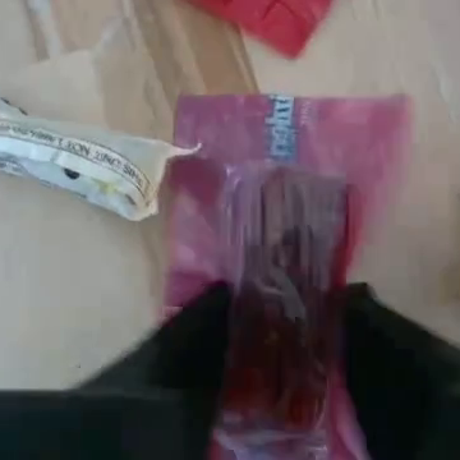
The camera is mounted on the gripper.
How much should the end effector move right or left, up or down, and forward or back to get to the magenta packet @ (276,243)?
Answer:
left: 0.3 cm, then up: 2.0 cm, then back: 0.9 cm
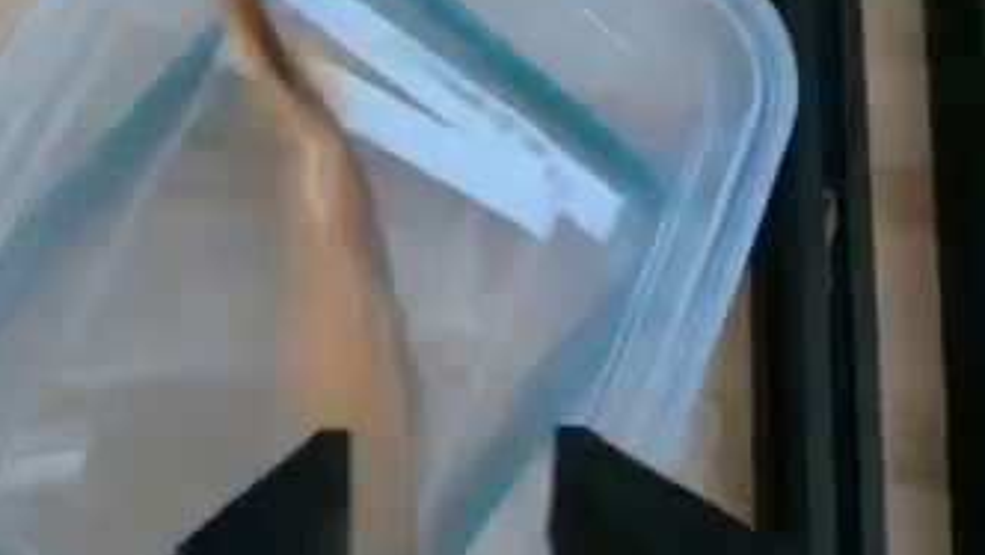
How much should the end effector move right or left, up or down, and forward or back to get to the black frame rail @ (817,158)?
Answer:
right: 9.7 cm, then up: 0.9 cm, then forward: 13.0 cm
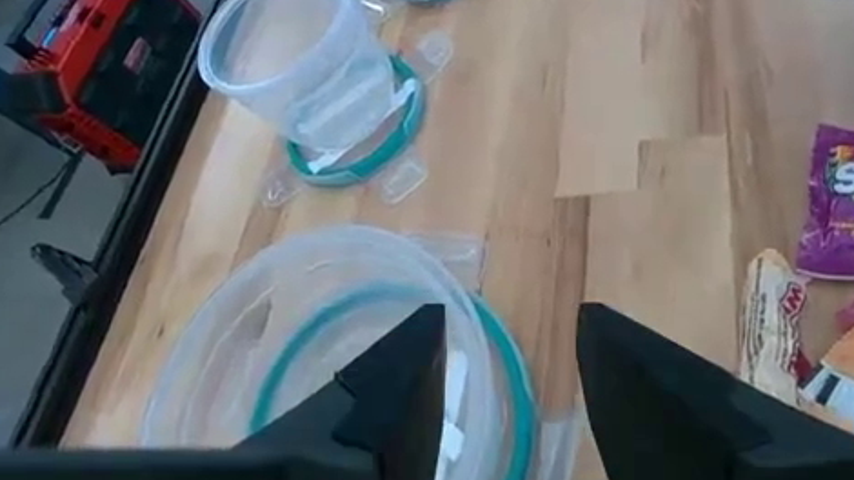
How much should the end effector move right or left, up or down, and forward or back to get to the large round blue-rimmed container @ (244,375)?
Answer:
left: 14.5 cm, then down: 15.0 cm, then forward: 20.9 cm
